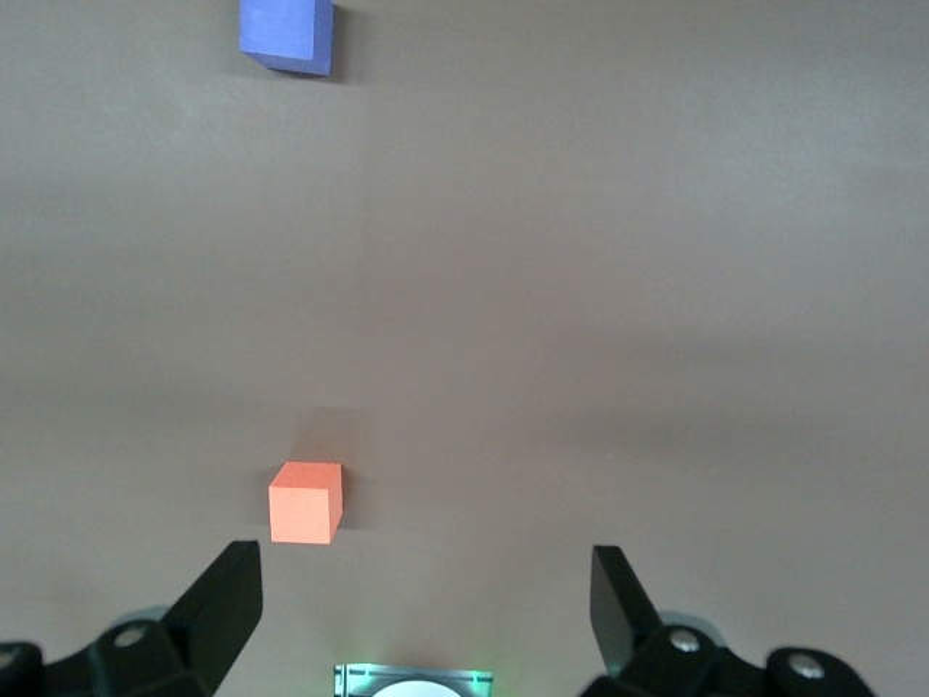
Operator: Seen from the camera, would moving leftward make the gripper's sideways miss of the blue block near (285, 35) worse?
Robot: No.
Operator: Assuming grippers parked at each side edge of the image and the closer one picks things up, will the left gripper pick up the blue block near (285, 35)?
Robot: Yes.
